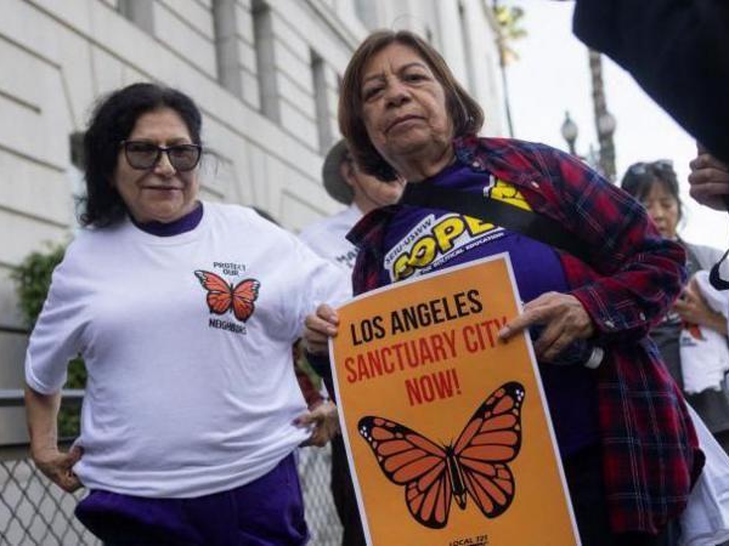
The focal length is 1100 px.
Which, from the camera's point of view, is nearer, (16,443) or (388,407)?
(388,407)

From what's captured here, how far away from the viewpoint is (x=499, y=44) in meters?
44.6

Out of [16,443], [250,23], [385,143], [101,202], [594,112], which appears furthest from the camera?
[594,112]

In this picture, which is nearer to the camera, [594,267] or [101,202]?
[594,267]

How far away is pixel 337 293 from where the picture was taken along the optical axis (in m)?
3.56

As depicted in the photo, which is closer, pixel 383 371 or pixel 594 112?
pixel 383 371

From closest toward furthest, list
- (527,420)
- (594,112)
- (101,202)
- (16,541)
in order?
(527,420) → (101,202) → (16,541) → (594,112)

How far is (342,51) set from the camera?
1987cm

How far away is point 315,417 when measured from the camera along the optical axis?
3518mm

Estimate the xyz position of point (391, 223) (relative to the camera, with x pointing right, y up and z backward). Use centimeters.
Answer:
(7, 13, -290)

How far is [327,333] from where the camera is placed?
2.73m

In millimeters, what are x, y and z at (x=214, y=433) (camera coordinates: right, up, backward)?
(-430, -461, -3180)

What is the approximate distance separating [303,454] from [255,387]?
353cm

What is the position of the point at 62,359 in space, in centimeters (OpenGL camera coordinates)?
(-94, -27, -346)

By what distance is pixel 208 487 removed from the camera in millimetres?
3159

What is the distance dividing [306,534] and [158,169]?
1.24m

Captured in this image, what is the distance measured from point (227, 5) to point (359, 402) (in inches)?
521

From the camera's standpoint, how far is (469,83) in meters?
37.2

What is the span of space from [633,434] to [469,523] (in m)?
0.43

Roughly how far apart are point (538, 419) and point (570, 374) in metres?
0.24

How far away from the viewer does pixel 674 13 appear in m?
1.15

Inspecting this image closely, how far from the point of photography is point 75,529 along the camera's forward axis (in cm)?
470

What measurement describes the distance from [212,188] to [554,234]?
11.0m
